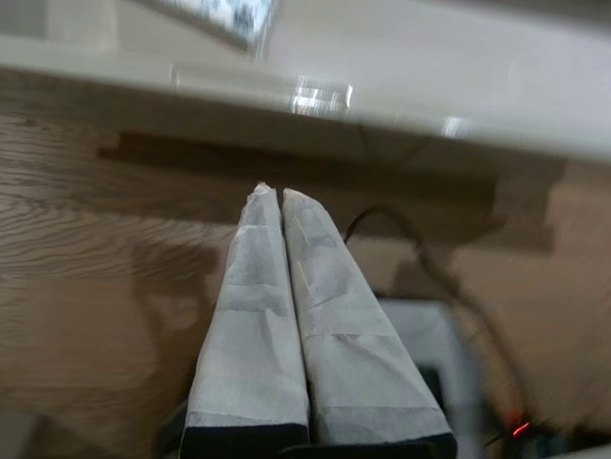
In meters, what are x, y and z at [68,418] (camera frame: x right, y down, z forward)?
(-0.434, 0.348, 0.849)

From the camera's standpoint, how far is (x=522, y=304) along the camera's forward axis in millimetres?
1158

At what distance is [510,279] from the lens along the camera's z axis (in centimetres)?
114.4

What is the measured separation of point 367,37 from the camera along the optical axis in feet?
1.903

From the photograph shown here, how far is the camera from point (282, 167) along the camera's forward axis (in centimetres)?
96.2

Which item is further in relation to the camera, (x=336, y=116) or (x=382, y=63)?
(x=382, y=63)

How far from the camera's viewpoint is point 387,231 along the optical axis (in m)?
1.041

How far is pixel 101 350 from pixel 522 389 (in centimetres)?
91.9

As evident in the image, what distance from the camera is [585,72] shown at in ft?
2.231

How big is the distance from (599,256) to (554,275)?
0.125 metres

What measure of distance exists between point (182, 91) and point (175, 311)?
2.171 feet

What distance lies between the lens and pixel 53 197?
822 mm

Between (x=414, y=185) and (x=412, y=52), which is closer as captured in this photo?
(x=412, y=52)

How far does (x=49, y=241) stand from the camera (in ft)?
2.701

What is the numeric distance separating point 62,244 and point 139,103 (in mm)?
566

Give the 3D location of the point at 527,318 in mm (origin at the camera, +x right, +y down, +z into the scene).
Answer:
(485, 197, 1165)

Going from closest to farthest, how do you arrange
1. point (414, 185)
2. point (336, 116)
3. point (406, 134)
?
point (336, 116) < point (406, 134) < point (414, 185)

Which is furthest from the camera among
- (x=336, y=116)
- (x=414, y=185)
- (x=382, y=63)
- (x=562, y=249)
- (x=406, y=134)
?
(x=562, y=249)

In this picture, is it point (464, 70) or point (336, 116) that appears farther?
point (464, 70)

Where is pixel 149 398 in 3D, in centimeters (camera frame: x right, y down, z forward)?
(-29.5, 32.1, 90.2)

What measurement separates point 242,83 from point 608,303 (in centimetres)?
119.7

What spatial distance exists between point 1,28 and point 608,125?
28.98 inches

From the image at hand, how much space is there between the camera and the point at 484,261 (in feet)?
3.674
